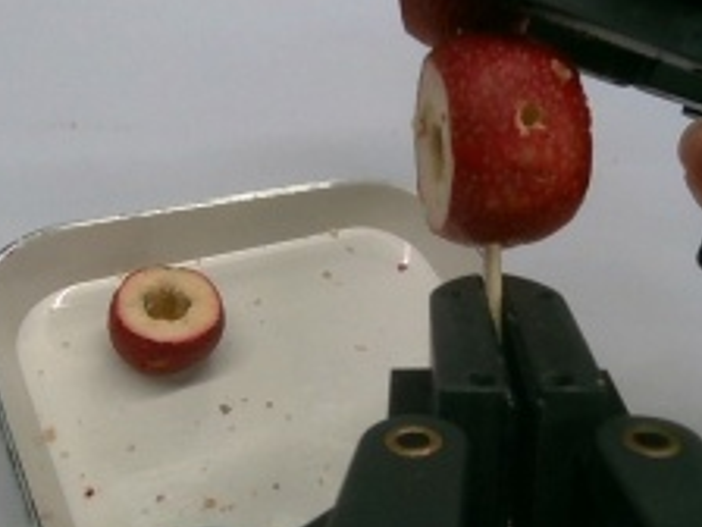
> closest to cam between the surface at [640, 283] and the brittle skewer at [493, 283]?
The brittle skewer at [493, 283] is closest.
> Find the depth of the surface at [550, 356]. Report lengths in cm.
It's about 8.0 centimetres away.
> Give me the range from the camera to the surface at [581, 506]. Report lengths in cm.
Its depth is about 7.3 centimetres.
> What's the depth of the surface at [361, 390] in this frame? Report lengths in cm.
Roughly 20.2 centimetres.
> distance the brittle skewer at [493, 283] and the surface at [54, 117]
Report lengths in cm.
About 20.7 centimetres.
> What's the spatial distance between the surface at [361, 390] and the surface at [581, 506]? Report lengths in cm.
13.1 centimetres
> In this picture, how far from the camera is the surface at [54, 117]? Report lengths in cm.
25.3 centimetres from the camera.
